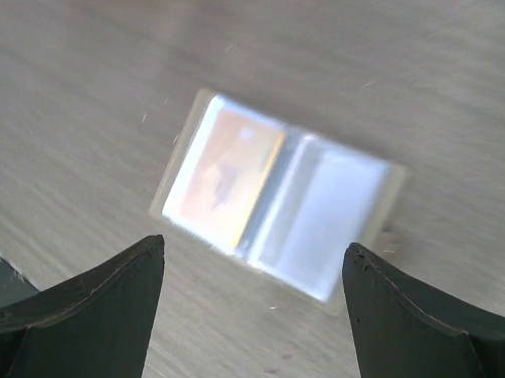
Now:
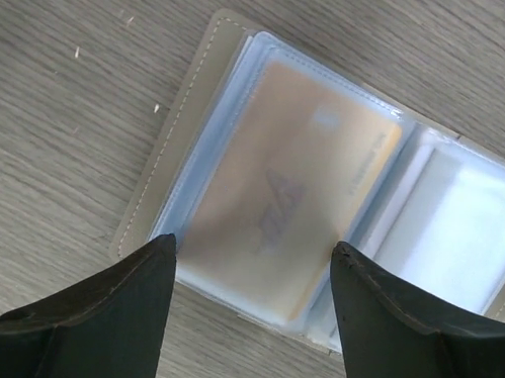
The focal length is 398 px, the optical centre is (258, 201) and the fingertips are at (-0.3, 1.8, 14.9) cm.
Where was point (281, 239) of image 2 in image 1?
[226, 200]
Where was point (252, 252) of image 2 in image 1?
[212, 208]
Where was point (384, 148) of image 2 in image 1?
[277, 145]
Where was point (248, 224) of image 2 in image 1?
[210, 193]
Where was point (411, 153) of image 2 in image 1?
[294, 147]
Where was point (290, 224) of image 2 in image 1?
[230, 191]
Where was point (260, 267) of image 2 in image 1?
[215, 216]
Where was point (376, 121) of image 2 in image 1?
[272, 132]
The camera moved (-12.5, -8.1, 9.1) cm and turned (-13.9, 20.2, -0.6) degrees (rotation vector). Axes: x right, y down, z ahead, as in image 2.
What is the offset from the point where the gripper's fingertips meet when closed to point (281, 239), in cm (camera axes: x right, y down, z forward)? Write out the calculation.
Match in image 1: (226, 200)
Lens distortion: small
Corrected for the turn = (226, 200) rotated by (13.9, -20.2, 0.6) degrees = (70, 94)
Shift in x = 70 − 281 = -211 px
Pixels from centre = 70 − 258 = -188 px
Depth = (focal length × move right − pixels from centre × move ahead) ÷ shift = (398 × (-12.5) − (-188) × 9.1) ÷ (-211) = (-4975 − (-1710.8)) ÷ (-211) = -3264.2 ÷ (-211) = 15.5 cm
Right of the camera = (x − centre x) × depth ÷ focal length = (281 − 258) × 15.5 ÷ 398 = 0.9 cm
Down from the camera = (y − centre y) × depth ÷ focal length = (239 − 201) × 15.5 ÷ 398 = 1.5 cm
Offset = (right, down, depth) − fingertips = (0.9, 1.5, 15.5) − (-0.3, 1.8, 14.9) = (1.2, -0.3, 0.6) cm
Would the fingertips close on that exact spot? maybe
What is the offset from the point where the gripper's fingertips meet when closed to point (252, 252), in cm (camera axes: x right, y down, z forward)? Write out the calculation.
Match in image 1: (212, 208)
Lens distortion: small
Corrected for the turn = (212, 208) rotated by (13.9, -20.2, 0.6) degrees = (53, 103)
Shift in x = 53 − 252 = -199 px
Pixels from centre = 53 − 258 = -205 px
Depth = (focal length × move right − pixels from centre × move ahead) ÷ shift = (398 × (-12.5) − (-205) × 9.1) ÷ (-199) = (-4975 − (-1865.5)) ÷ (-199) = -3109.5 ÷ (-199) = 15.6 cm
Right of the camera = (x − centre x) × depth ÷ focal length = (252 − 258) × 15.6 ÷ 398 = -0.2 cm
Down from the camera = (y − centre y) × depth ÷ focal length = (252 − 201) × 15.6 ÷ 398 = 2.0 cm
Offset = (right, down, depth) − fingertips = (-0.2, 2.0, 15.6) − (-0.3, 1.8, 14.9) = (0.1, 0.2, 0.7) cm
Would the fingertips close on that exact spot? yes
